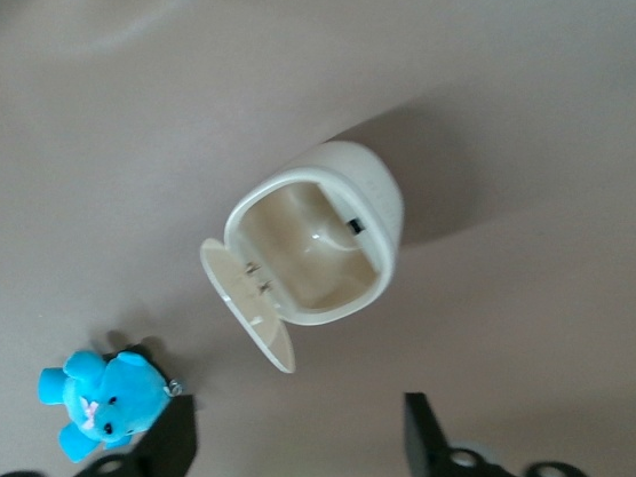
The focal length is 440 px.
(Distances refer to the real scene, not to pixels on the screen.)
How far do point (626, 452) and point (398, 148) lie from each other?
457 millimetres

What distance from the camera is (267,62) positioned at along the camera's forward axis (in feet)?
1.45

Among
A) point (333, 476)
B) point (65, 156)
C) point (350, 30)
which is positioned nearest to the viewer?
point (350, 30)

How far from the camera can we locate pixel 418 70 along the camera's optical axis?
1.319 ft

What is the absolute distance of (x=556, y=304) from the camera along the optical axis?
45.8 cm

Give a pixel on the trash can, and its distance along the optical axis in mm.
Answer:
(318, 241), 452 mm

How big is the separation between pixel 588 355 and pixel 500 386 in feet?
0.34

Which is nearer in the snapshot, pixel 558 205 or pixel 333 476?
pixel 558 205

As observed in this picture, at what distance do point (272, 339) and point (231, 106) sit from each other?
250 mm

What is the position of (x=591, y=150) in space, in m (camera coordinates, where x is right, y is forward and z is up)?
(0.246, 0.386, 0.079)

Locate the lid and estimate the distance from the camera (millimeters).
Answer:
(248, 305), 370 millimeters

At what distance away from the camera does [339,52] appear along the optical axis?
1.363ft

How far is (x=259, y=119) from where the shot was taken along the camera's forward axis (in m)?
0.47

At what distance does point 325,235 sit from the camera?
452mm

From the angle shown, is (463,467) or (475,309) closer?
(463,467)

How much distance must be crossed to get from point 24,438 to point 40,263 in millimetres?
477

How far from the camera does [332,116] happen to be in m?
0.44

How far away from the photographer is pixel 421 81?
1.330ft

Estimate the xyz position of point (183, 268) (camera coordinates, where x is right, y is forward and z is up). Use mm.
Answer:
(-178, 590, -40)
